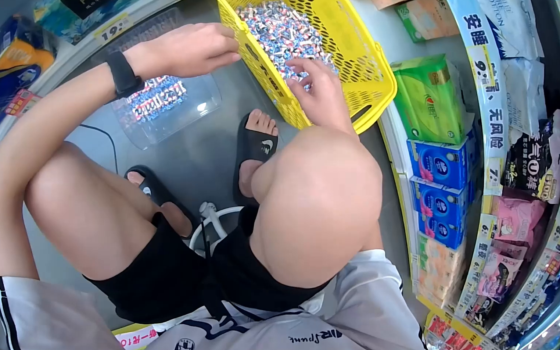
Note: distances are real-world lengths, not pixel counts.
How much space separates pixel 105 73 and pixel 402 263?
154.6 centimetres

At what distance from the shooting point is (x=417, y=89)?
0.542 m

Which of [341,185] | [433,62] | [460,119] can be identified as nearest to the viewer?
[341,185]

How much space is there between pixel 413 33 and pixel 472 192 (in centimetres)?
63.1

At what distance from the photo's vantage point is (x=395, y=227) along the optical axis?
105.0 cm

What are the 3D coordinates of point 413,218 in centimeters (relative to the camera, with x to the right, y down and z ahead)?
(59.1, 19.6, 85.7)

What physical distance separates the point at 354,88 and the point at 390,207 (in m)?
0.634

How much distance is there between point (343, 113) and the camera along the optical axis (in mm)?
335

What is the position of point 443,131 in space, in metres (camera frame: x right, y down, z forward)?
(0.511, -0.128, 0.559)

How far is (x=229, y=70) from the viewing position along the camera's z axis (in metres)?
0.613

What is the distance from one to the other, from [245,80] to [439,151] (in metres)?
0.661

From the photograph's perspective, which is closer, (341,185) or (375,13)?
(341,185)

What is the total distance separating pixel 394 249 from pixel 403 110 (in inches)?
33.34

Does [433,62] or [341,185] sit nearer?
[341,185]

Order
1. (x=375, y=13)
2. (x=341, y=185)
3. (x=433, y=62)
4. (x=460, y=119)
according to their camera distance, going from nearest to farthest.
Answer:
(x=341, y=185) → (x=433, y=62) → (x=460, y=119) → (x=375, y=13)

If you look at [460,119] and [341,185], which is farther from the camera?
[460,119]

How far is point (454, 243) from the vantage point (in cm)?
68.5

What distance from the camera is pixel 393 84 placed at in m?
0.520

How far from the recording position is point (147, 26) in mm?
463

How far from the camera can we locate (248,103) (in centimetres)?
65.1

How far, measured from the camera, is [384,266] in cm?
31.1

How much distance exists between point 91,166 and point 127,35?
48.6 centimetres

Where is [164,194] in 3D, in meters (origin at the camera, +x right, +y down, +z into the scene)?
(-0.340, 0.059, 0.604)
